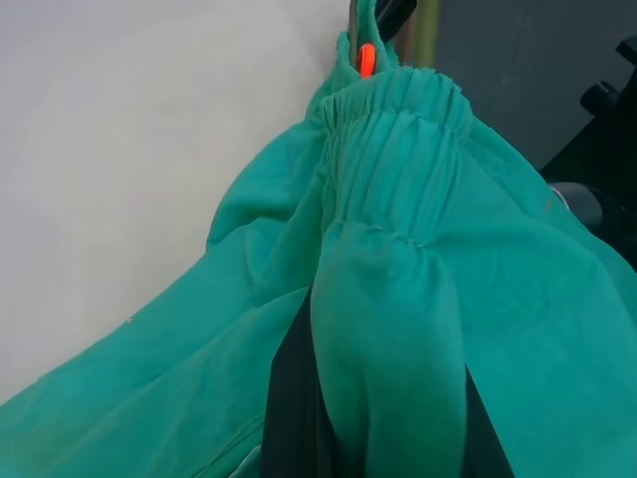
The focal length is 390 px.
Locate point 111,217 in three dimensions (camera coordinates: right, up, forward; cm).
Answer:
(-12.6, 1.5, 23.7)

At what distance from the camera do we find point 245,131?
27.9cm

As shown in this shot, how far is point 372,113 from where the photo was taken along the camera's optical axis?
8.5 cm

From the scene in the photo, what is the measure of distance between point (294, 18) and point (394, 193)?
362 mm

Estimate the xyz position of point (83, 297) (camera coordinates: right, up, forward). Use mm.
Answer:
(-125, -30, 206)

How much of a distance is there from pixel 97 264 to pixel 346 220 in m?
0.20

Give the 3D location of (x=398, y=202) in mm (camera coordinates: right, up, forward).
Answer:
(15, 7, 75)

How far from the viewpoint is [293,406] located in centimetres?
5.9

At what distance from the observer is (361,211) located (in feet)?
0.24

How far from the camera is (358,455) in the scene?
6.2 centimetres

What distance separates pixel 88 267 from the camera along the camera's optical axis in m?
0.22

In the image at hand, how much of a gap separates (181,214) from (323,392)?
0.641ft

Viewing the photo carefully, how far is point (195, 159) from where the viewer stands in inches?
10.24

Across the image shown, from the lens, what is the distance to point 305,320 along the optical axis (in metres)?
0.07

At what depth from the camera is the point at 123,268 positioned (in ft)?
0.71

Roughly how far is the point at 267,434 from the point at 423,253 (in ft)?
0.13
